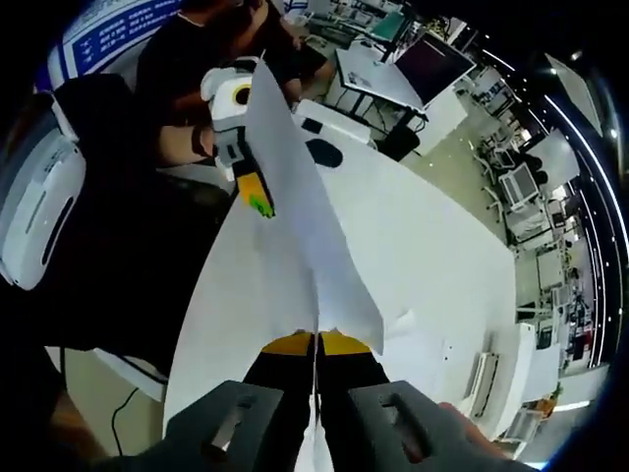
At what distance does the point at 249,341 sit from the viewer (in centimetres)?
29.8

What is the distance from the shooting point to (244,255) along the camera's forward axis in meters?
0.344

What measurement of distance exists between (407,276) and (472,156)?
365.5 cm

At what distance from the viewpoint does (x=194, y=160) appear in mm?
318

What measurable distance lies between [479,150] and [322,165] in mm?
4348

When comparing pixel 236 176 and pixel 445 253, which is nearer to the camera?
pixel 236 176

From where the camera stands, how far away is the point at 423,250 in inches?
18.46

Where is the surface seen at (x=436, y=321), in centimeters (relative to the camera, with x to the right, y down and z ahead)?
(30.1, 20.3, 41.7)

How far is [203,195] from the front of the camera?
17.15 inches

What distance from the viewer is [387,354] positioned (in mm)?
357

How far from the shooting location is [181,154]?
0.305 m

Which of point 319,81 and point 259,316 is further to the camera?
point 319,81

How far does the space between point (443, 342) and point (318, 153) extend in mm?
565

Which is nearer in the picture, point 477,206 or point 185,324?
point 185,324

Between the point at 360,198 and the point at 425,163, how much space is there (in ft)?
6.570

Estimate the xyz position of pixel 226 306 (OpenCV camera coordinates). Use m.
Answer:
(-0.146, 0.112, 0.307)

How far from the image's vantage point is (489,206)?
2.181 meters

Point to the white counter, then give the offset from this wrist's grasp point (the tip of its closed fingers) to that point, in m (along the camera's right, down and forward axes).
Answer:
(442, 256), offset (0.339, -0.008, 0.361)

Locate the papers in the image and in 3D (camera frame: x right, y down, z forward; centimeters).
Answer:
(422, 344), at (24.7, 24.4, 38.6)
